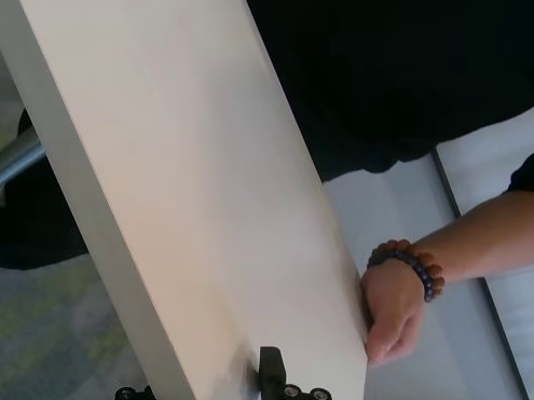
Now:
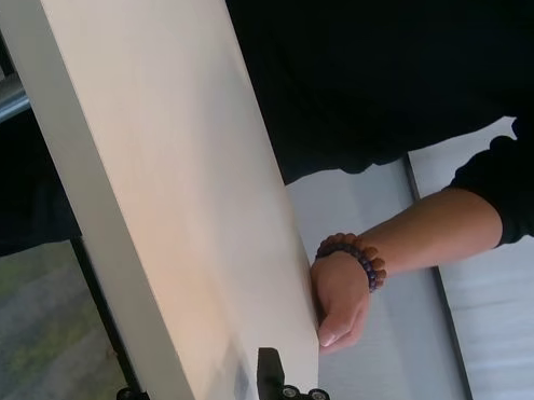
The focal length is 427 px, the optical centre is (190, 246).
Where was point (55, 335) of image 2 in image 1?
[122, 328]
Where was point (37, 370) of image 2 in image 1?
[109, 358]
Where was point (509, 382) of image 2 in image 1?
out of view
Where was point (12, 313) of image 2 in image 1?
[85, 309]
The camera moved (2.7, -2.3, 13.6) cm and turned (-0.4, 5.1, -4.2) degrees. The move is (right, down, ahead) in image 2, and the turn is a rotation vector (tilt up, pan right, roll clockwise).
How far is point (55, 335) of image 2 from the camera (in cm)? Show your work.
Match in image 1: (122, 328)
Lens distortion: small
Corrected for the turn = (122, 328) rotated by (0.4, -5.1, 4.2) degrees = (77, 320)
Parallax in x = 77 − 55 = 22 px
Pixels from centre = 77 − 190 = -113 px
Depth = (focal length × move right − pixels from centre × move ahead) / parallax = (427 × 2.7 − (-113) × 13.6) / 22 = (1152.9 − (-1536.8)) / 22 = 2689.7 / 22 = 122.3 cm
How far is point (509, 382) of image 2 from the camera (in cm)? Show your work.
Match in image 1: out of view, so can't triangulate
Depth by eye ≈ 103.7 cm
